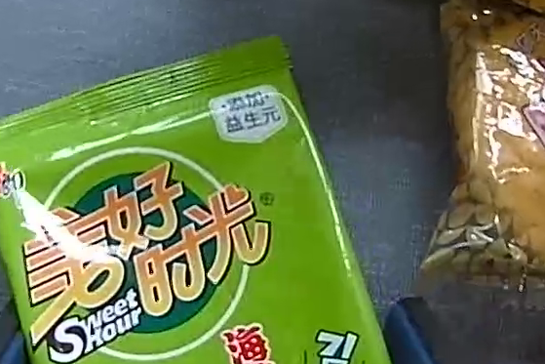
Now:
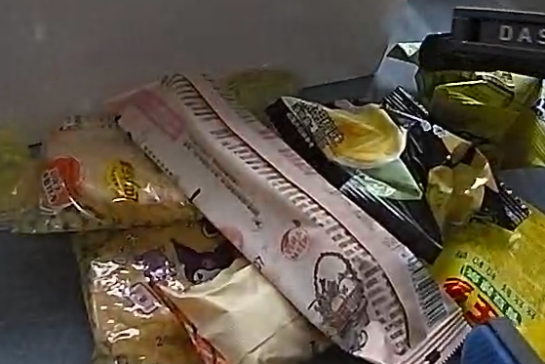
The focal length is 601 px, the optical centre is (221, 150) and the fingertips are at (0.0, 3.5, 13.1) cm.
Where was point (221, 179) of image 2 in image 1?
out of view
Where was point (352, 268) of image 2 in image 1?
out of view
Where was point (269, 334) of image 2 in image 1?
out of view
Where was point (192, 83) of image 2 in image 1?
out of view
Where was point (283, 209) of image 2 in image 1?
out of view
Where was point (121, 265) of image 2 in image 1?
[518, 66]
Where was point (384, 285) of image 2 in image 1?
out of view
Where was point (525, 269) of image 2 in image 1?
out of view
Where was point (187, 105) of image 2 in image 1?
out of view
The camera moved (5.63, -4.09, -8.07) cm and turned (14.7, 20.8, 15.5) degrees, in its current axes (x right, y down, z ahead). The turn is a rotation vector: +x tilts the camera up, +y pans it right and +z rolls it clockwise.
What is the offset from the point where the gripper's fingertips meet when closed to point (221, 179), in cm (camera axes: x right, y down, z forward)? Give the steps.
Same point in image 1: out of view, so can't triangulate
Depth by eye: about 23.1 cm
Right of the camera = (x - centre x) * depth / focal length = (221 - 221) * 23.1 / 601 = 0.0 cm
Down from the camera = (y - centre y) * depth / focal length = (179 - 150) * 23.1 / 601 = 1.1 cm
Offset = (right, down, depth) - fingertips = (0.0, 1.1, 23.1) - (0.0, 3.5, 13.1) = (0.0, -2.4, 10.0) cm
Is that point where the fingertips would close? no
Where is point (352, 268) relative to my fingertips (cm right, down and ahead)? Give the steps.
Same point in image 1: out of view, so can't triangulate
Depth by eye: about 20.0 cm
Right of the camera: about 4.5 cm
Down from the camera: about 4.1 cm
Offset = (right, down, depth) - fingertips = (4.5, 4.1, 20.0) - (0.0, 3.5, 13.1) = (4.5, 0.6, 6.9) cm
Is that point where the fingertips would close? no
